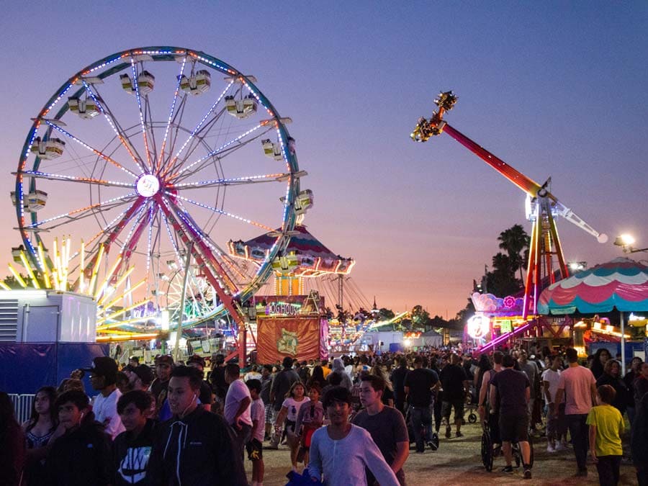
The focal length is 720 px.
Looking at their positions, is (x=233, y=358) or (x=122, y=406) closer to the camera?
(x=122, y=406)

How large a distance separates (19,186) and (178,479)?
2707 cm

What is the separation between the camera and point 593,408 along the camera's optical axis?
7.60 metres

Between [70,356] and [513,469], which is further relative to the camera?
[70,356]

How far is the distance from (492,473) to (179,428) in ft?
23.6

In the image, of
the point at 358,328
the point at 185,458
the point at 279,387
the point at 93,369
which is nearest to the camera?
the point at 185,458

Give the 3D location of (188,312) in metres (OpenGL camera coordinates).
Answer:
(-8.21, -4.23, -43.41)

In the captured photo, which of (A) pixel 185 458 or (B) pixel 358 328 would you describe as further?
(B) pixel 358 328

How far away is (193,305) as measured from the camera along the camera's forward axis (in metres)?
40.3

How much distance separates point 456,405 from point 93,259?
2000 centimetres

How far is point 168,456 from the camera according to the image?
12.4ft

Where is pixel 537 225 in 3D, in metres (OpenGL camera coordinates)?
(11.44, 0.93, -38.44)

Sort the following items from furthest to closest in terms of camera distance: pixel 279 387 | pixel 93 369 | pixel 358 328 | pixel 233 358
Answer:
pixel 358 328 → pixel 233 358 → pixel 279 387 → pixel 93 369

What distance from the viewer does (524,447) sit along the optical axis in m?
9.42

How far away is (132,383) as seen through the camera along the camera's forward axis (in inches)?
314

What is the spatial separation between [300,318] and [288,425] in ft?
74.0

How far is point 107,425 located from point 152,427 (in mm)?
1327

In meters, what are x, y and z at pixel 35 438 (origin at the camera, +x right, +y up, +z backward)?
(-2.01, -1.36, -5.00)

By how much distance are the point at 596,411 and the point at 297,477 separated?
4.86m

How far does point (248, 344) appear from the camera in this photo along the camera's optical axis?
38.9 m

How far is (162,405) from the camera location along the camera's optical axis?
282 inches

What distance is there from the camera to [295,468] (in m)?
9.70

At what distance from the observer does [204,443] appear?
376 centimetres
